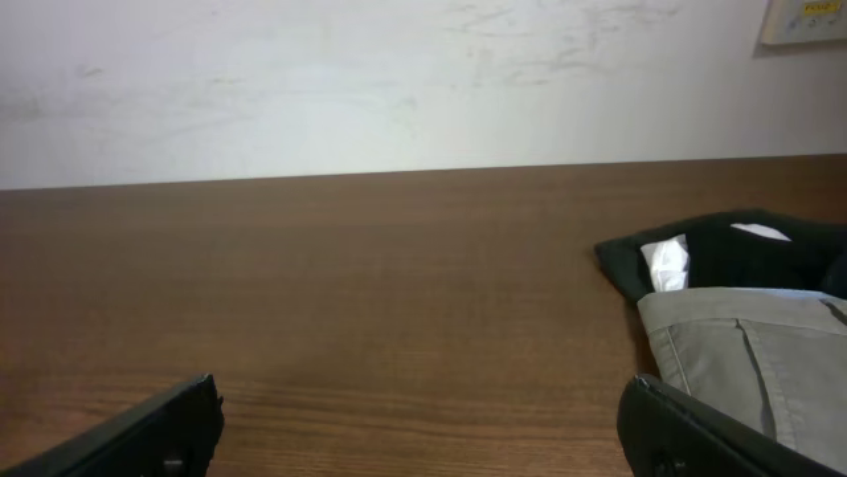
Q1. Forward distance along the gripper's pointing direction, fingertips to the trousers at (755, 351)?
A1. 13.7 centimeters in the pointing direction.

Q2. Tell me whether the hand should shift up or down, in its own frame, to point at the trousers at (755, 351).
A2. It's down.

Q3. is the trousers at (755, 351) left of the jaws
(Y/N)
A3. N.

